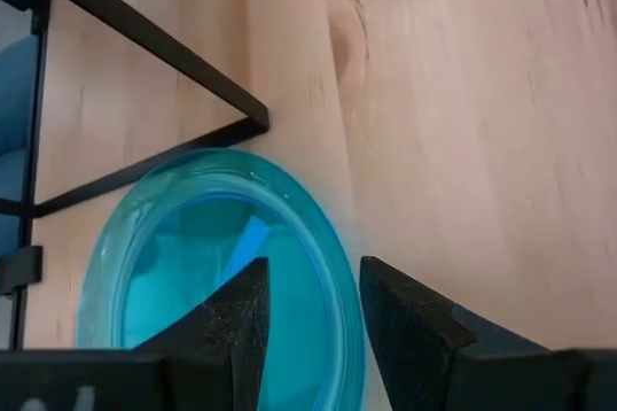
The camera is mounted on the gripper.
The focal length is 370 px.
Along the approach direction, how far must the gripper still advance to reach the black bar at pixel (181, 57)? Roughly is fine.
5 cm
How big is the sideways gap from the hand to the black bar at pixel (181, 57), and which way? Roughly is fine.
5 cm left
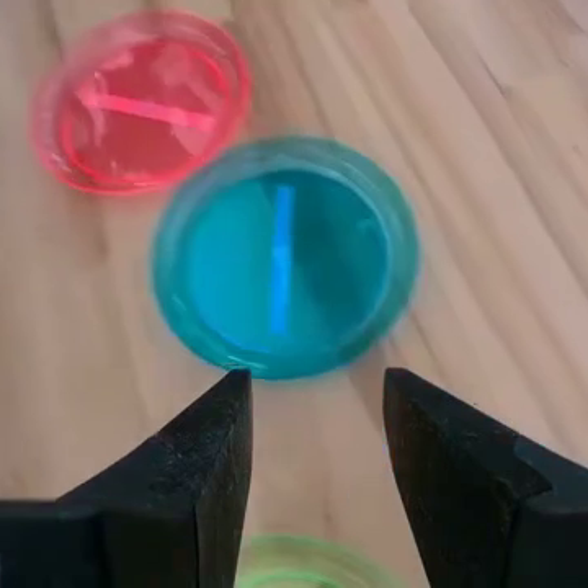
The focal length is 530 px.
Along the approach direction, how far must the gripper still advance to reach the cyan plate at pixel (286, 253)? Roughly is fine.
22 cm
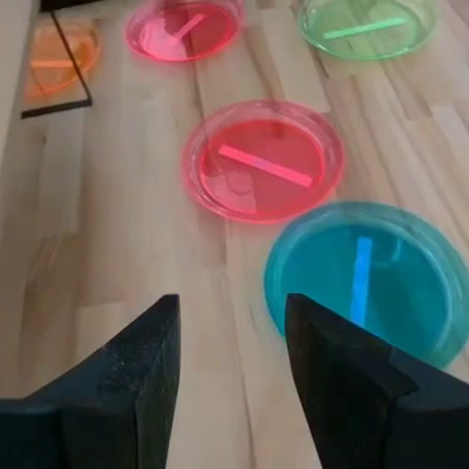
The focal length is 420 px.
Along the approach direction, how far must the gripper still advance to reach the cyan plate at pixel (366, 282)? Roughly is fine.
22 cm
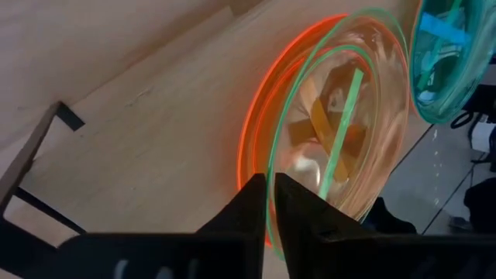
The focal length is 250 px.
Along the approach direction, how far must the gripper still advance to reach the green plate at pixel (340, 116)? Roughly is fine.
7 cm
